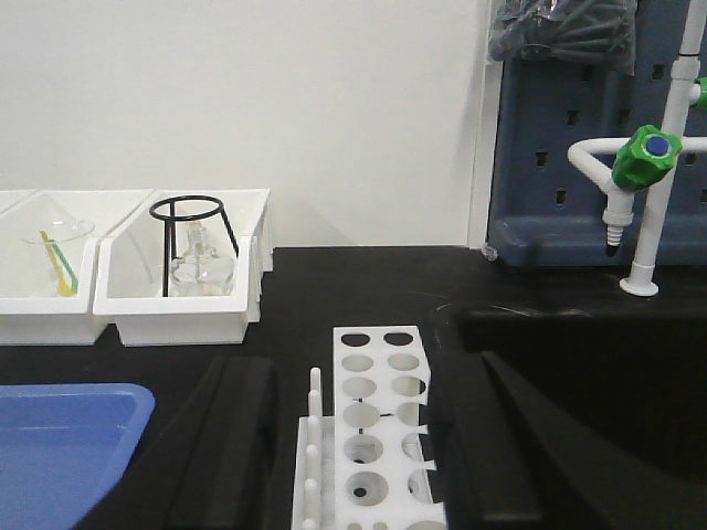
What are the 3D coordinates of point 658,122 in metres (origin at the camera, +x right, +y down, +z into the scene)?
(0.394, -0.168, 0.725)

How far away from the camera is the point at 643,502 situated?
6.8 centimetres

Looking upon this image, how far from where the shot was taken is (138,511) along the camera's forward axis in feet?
0.232

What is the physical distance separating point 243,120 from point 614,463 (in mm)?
743

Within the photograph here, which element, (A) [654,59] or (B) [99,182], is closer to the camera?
(A) [654,59]

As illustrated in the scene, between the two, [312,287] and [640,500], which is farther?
[312,287]

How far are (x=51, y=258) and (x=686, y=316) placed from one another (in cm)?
72.8

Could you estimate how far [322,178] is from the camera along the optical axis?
79.8 centimetres

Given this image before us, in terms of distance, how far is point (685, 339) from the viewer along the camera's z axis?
2.135 feet

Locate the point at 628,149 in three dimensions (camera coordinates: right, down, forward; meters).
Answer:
(0.222, -0.083, 0.453)

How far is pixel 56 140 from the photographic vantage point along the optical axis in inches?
30.66

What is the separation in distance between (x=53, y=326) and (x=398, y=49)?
20.75 inches

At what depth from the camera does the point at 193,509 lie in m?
0.072

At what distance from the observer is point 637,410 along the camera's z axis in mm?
687

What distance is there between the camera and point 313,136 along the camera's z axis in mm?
773

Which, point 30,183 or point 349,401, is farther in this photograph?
point 30,183

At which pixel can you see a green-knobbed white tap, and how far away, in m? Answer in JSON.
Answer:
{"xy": [646, 154], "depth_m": 0.436}

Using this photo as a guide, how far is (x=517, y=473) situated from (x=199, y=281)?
1.946ft

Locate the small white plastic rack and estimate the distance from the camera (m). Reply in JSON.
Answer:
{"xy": [376, 443], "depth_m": 0.326}
